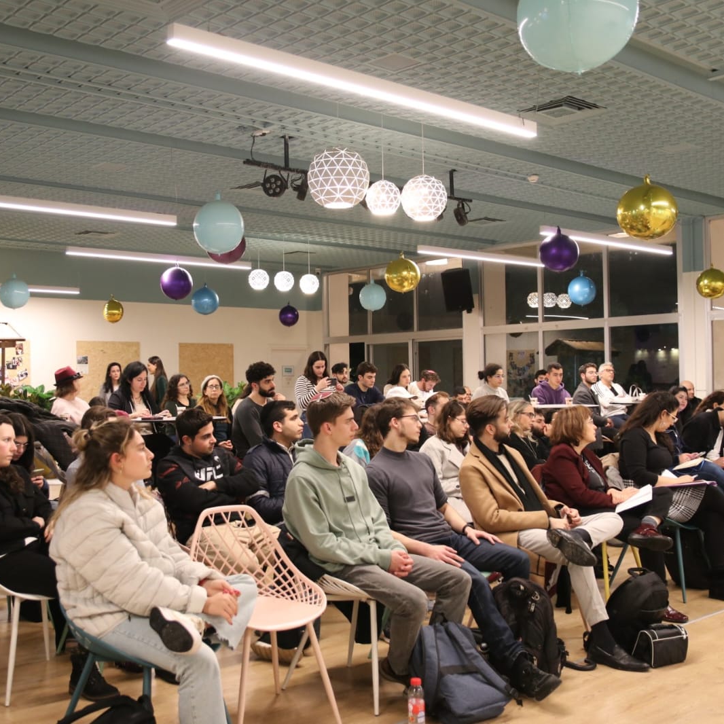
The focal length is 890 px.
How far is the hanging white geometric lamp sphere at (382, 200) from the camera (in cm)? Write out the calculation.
Opposite edges: (383, 179), (383, 216)
Real size ≈ 28.8 cm
Size in the image = 216 - 179 = 37 px
Distance = focal length × real size / size in the image = 890 × 28.8 / 37 = 692.8 cm
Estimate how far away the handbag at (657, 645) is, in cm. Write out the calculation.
Opposite edges: (633, 646), (688, 646)
Real size ≈ 26.4 cm
Size in the image = 688 - 633 = 55 px
Distance = focal length × real size / size in the image = 890 × 26.4 / 55 = 427.2 cm
